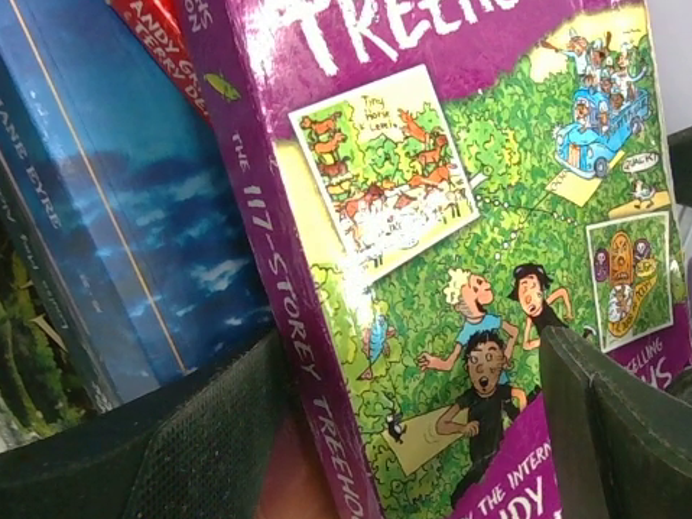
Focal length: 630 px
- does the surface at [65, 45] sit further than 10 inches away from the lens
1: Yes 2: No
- 2
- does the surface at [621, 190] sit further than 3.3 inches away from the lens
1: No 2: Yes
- 2
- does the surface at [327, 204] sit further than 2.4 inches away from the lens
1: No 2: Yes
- 2
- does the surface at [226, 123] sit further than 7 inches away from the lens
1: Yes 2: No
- 2
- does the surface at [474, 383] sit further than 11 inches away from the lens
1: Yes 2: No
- 2
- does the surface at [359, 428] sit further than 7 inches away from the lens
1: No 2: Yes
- 1
